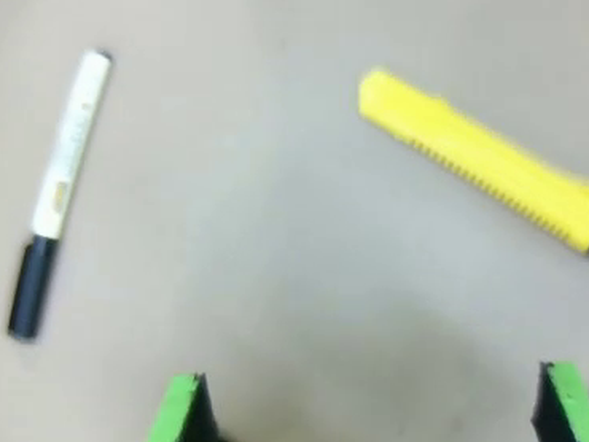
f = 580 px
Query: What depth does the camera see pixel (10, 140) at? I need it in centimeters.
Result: Around 25.7 centimeters.
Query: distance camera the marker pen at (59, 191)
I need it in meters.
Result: It's roughly 0.254 meters from the lens.
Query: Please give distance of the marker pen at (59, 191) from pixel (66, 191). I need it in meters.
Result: Around 0.003 meters.
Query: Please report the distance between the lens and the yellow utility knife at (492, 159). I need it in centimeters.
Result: Its depth is about 25.4 centimeters.
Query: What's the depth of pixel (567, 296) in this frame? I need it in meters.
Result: Roughly 0.258 meters from the viewpoint.
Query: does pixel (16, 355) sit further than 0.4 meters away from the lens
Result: Nope
